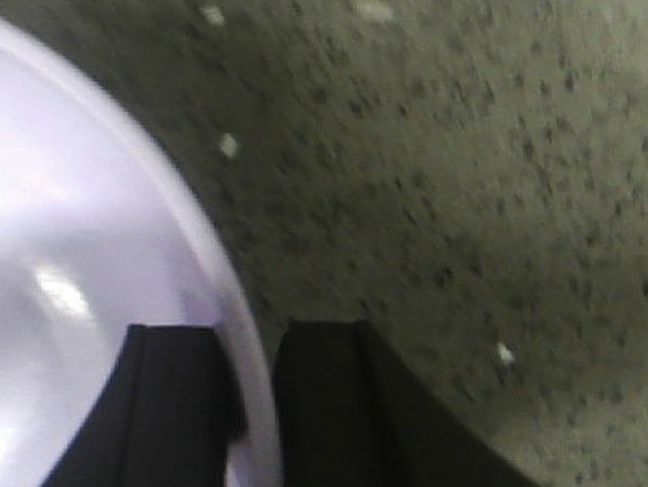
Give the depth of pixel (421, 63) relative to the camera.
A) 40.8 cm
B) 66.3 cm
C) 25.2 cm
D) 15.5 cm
D) 15.5 cm
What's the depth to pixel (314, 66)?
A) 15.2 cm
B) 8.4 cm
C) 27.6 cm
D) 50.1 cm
A) 15.2 cm
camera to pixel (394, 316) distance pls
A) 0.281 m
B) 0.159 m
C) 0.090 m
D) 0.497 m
B) 0.159 m
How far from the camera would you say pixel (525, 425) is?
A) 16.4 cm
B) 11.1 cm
A) 16.4 cm
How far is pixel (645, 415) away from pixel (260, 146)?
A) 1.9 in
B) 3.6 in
B) 3.6 in
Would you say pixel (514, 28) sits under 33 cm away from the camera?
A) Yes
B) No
A) Yes
